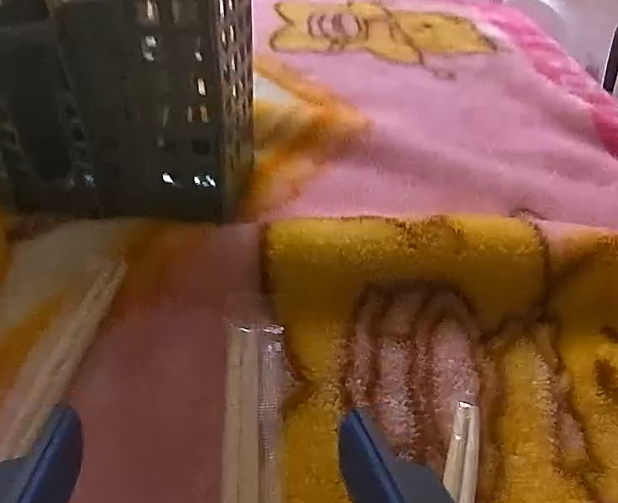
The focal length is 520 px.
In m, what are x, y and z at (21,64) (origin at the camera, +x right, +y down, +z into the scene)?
(-0.114, -0.080, 0.180)

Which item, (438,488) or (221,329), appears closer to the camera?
(438,488)

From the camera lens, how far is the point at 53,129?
0.667ft

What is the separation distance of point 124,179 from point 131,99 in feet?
0.133

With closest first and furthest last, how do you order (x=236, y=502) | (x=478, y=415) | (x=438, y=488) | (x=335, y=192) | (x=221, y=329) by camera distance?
(x=438, y=488), (x=236, y=502), (x=478, y=415), (x=221, y=329), (x=335, y=192)

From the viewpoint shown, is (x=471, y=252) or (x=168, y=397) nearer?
(x=168, y=397)

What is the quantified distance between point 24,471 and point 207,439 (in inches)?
3.02

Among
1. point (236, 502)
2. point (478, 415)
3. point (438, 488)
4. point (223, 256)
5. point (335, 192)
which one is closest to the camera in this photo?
point (438, 488)

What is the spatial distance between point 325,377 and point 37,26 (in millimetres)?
170

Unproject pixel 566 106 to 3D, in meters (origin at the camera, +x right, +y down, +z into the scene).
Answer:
(0.190, -0.105, 0.334)

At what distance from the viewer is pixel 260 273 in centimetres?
19.8

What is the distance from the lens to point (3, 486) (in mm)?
74

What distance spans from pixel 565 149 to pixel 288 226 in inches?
7.69

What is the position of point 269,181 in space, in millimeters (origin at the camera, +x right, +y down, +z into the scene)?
(-19, -34, 252)

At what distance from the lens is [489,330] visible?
0.188 m

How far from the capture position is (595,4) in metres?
0.401

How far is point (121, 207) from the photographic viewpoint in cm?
22.5

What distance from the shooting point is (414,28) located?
445 mm

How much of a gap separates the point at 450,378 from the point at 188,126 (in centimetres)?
13.5

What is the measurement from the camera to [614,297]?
194 millimetres

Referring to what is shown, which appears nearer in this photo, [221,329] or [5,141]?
[221,329]

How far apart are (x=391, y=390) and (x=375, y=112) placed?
19.1cm

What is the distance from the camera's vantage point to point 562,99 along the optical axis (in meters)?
0.341
